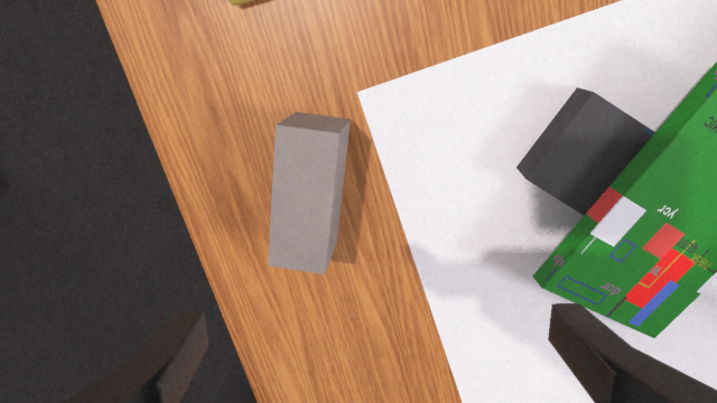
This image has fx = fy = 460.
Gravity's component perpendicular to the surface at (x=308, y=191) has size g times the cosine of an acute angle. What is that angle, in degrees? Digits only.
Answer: 0
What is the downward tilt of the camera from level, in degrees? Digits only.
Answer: 70
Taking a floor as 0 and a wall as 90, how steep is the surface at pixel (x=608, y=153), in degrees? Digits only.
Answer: 0
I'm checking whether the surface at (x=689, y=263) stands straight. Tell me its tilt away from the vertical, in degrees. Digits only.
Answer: 72
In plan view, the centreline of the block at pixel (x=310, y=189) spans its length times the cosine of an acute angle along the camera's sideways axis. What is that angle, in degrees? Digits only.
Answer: 83
